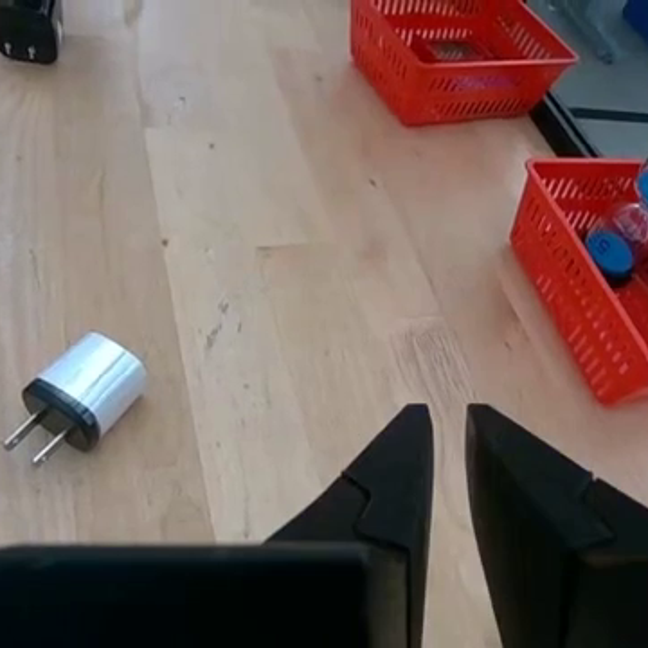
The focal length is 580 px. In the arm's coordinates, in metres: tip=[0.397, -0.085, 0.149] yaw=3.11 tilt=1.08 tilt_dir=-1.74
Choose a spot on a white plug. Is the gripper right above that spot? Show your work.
White plug: at (83, 391)
Spot straight below the gripper: (324, 624)
Offset right in the picture ~ -0.101 m
Offset up in the picture ~ 0.064 m
Picture right, in the arm's axes = (cos(yaw), sin(yaw)) = (cos(3.11), sin(3.11)) = (-1.000, 0.032)
Picture up, in the arm's axes = (-sin(yaw), cos(yaw)) = (-0.032, -1.000)
Move = offset right * picture right + offset up * picture up = -0.101 * (-1.000, 0.032) + 0.064 * (-0.032, -1.000) = (0.099, -0.067) m
New position = tip + move = (0.397, -0.085) + (0.099, -0.067) = (0.496, -0.152) m
Length of the move = sqrt(0.099**2 + (-0.067)**2) = 0.120 m
Lined up (within 0.02 m)? 0.120 >= 0.02, so no
